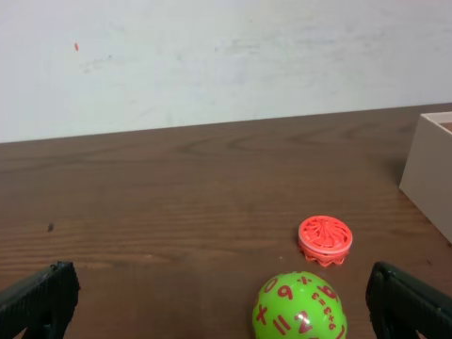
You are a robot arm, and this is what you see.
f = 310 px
Input: how much left or right till im lined up with the green ball
Roughly is fine.
Output: Right: 5 centimetres.
Input: How far across, left or right, is the orange disc from the jaws? Roughly is fine.
Output: Right: 11 centimetres.
Input: Let me know the depth of the green ball. Roughly is fine.
Output: Approximately 20 centimetres.
Input: how much up/down does the arm need to go, in the gripper's frame, to face the green ball straight on
Roughly is fine.
Output: Down: 10 centimetres.
